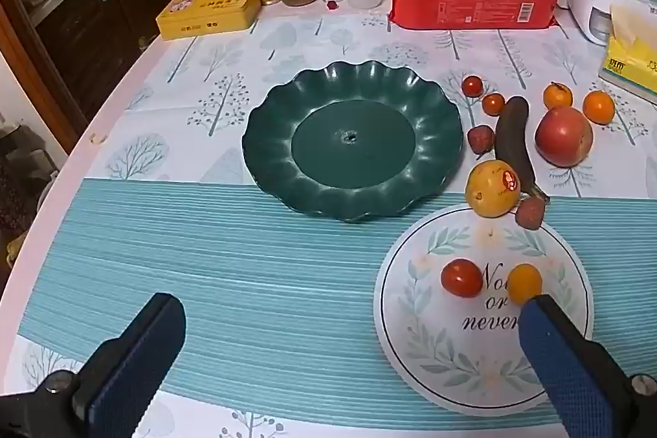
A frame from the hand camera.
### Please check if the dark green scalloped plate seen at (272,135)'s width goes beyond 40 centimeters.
no

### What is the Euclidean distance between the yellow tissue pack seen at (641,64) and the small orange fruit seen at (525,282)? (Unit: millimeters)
403 millimeters

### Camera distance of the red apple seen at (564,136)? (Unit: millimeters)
367 millimeters

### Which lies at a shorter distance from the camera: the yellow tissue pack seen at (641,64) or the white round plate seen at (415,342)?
the white round plate

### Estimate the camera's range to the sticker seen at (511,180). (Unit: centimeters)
34.1 centimeters

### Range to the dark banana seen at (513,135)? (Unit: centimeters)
40.0 centimeters

